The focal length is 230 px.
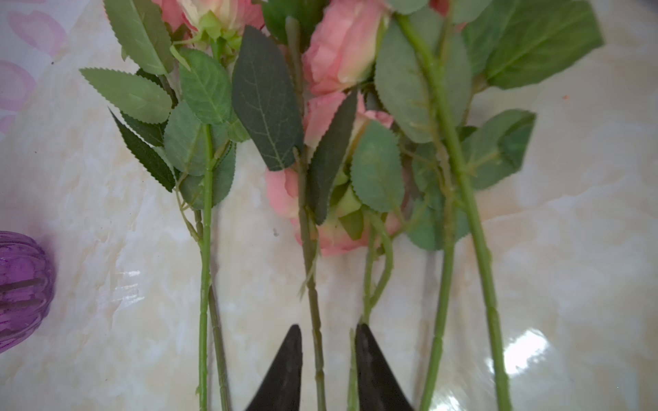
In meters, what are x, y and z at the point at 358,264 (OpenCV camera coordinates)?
(0.019, 0.033, 0.141)

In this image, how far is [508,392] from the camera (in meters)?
0.105

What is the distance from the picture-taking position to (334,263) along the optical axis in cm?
14.5

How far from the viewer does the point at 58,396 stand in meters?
0.208

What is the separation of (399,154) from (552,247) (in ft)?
0.299

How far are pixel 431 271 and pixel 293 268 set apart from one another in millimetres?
84

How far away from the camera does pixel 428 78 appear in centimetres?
9.6

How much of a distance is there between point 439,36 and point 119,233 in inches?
10.61

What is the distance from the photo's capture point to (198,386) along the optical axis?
166 millimetres

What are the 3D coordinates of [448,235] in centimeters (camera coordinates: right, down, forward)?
(5.9, 1.3, 11.2)

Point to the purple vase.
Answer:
(21, 284)

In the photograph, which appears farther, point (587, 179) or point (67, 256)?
point (67, 256)

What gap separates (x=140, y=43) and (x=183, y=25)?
0.030 meters

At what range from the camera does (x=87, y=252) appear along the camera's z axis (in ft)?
0.702

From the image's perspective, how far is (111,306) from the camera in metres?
0.198

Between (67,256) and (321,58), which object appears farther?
(67,256)

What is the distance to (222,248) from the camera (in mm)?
171

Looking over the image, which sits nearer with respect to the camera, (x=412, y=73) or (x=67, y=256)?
(x=412, y=73)
